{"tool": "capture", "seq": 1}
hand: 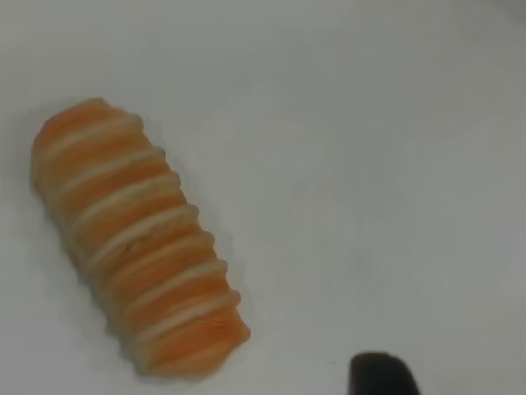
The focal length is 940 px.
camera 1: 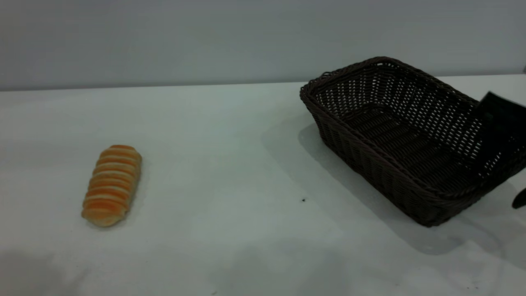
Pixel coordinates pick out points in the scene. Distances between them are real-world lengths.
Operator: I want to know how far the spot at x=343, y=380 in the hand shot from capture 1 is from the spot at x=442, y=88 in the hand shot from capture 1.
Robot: ~6.8 inches
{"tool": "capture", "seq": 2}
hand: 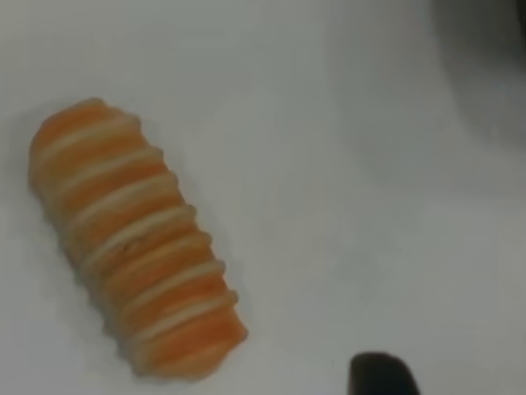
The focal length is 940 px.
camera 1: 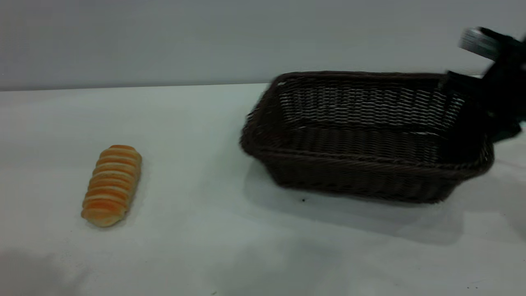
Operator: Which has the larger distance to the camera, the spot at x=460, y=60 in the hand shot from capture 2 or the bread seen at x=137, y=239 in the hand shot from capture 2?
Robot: the spot at x=460, y=60 in the hand shot from capture 2
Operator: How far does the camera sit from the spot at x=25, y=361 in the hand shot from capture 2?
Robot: ~17.8 inches
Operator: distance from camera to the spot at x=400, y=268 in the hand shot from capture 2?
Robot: ~19.4 inches
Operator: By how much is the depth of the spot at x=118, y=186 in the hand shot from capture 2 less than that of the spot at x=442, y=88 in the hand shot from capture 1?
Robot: 3.4 inches
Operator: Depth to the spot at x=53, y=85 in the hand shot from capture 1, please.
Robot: ~19.8 inches
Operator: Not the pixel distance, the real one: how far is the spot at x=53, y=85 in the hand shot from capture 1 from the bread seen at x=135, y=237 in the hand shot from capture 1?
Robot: ~4.5 inches
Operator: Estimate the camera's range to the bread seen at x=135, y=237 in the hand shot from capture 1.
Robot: ~17.2 inches
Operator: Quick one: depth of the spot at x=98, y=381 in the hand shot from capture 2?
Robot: ~17.9 inches
